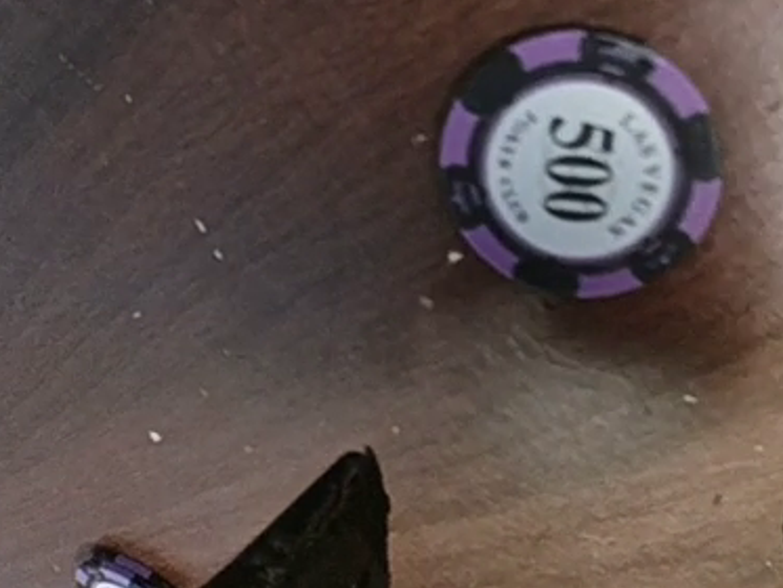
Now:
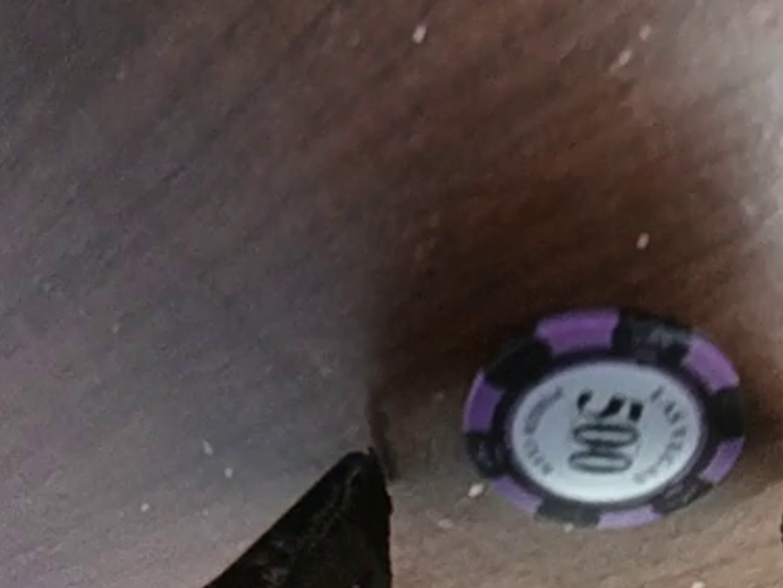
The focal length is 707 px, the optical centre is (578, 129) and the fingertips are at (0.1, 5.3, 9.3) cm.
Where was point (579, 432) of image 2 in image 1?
[552, 167]
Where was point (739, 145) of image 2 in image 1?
out of view
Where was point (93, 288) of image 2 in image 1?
[112, 58]
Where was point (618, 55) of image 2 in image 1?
out of view
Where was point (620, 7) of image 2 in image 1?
out of view
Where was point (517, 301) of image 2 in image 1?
[493, 23]
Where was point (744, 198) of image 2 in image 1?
out of view
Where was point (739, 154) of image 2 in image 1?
out of view
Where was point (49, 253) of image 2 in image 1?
[76, 28]
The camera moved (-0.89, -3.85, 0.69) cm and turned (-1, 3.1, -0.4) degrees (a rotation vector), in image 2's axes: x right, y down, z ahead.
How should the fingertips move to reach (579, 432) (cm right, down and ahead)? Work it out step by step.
In image 1: (552, 167)
Lens distortion: significant, but it mostly cancels in the depth
Corrected for the turn = (552, 167) rotated by (1, -3.1, 0.4) degrees = (513, 154)
Disparity in y = 154 - 432 = -278 px
Pixels from centre = 154 - 129 = 25 px
Depth = (focal length · move down - pixels from centre · move ahead) / disparity = (707 · (-3.85) - 25 · 0.69) / (-278) = (-2721.95 - 17.25) / (-278) = -2739.2 / (-278) = 9.9 cm
Right of the camera ≈ 0.0 cm
Down from the camera ≈ 4.5 cm
From the fingertips = (right, down, depth) - fingertips = (0.0, 4.5, 9.9) - (0.1, 5.3, 9.3) = (-0.1, -0.8, 0.6) cm
If I closed now, would that point be between the fingertips? maybe
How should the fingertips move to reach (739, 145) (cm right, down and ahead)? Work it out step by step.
In image 1: out of view, so can't triangulate
Depth by eye ≈ 8.3 cm
Right of the camera = (x - centre x) · depth / focal length = (739 - 578) · 8.3 / 707 = 1.9 cm
Down from the camera = (y - centre y) · depth / focal length = (145 - 129) · 8.3 / 707 = 0.2 cm
From the fingertips = (right, down, depth) - fingertips = (1.9, 0.2, 8.3) - (0.1, 5.3, 9.3) = (1.8, -5.1, -1.0) cm
If I closed now, would that point be between the fingertips? no
